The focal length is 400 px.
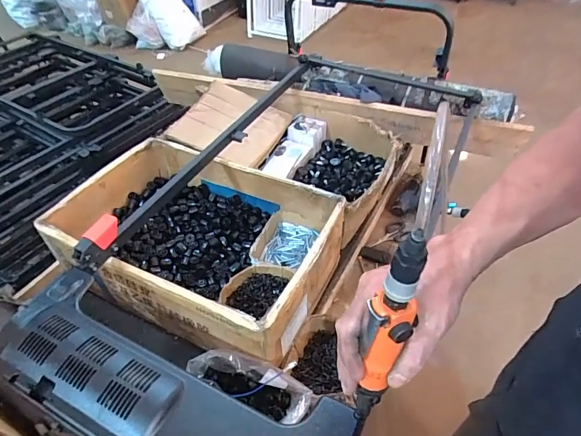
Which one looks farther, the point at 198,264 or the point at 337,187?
the point at 337,187

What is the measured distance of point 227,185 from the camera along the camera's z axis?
95.7cm

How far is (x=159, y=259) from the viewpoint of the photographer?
88.1cm

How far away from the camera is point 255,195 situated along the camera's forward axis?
0.932m

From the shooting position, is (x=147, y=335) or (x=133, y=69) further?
(x=133, y=69)

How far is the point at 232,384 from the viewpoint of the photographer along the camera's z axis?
2.266 feet

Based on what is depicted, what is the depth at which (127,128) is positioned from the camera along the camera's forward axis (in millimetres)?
1636

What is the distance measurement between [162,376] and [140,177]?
630 millimetres

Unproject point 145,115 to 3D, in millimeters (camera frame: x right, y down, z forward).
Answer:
(-607, -431, 1690)

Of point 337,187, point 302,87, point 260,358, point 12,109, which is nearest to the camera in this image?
point 260,358

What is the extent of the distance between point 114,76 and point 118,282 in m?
1.645

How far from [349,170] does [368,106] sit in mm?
176

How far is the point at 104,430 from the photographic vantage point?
1.504 ft

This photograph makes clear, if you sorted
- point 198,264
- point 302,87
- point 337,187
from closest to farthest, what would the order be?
point 198,264, point 337,187, point 302,87

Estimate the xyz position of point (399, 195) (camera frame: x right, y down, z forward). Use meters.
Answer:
(0.291, -0.059, 1.077)

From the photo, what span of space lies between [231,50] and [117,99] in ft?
3.468

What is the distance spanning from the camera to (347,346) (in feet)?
1.179

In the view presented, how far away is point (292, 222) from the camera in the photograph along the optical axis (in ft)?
3.051

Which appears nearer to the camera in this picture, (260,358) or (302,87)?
(260,358)

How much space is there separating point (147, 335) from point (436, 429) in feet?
3.106

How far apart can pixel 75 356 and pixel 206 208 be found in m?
0.504

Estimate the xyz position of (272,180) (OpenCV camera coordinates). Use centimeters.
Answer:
(-3.8, -8.0, 86.9)

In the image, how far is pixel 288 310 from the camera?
0.665m
